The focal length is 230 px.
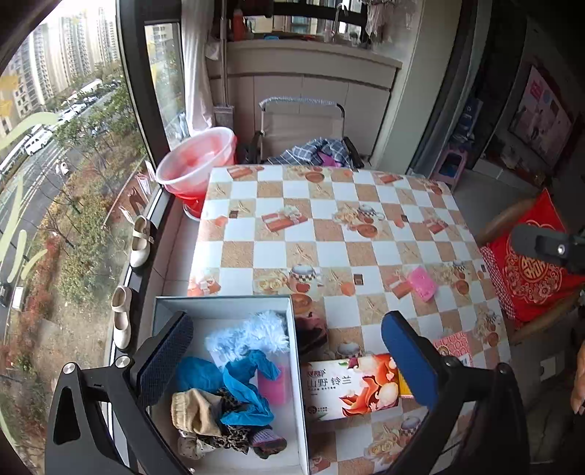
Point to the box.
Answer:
[292, 365]

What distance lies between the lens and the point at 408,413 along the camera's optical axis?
0.285 meters

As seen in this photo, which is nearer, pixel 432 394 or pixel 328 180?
pixel 432 394

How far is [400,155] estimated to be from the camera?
1.379 metres

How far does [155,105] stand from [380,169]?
4.949 feet

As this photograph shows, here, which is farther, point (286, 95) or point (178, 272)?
point (286, 95)

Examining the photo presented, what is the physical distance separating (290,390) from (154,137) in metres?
1.145

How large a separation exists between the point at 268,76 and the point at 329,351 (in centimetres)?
138.9

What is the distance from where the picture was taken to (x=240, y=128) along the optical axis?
4.368 feet

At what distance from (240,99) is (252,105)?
0.294 feet

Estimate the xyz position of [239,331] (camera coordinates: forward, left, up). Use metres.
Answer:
(0.333, 0.075, -0.130)

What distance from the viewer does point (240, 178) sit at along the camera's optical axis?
571mm

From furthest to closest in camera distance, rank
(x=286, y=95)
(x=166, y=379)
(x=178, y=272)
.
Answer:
1. (x=286, y=95)
2. (x=178, y=272)
3. (x=166, y=379)

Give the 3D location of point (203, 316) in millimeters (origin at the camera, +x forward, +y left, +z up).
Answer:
(360, 145, -116)

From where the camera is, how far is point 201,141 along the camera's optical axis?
0.991 m

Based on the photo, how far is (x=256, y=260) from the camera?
449mm

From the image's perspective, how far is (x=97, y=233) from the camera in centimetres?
63.0

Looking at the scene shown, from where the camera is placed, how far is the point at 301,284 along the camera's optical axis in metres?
0.428
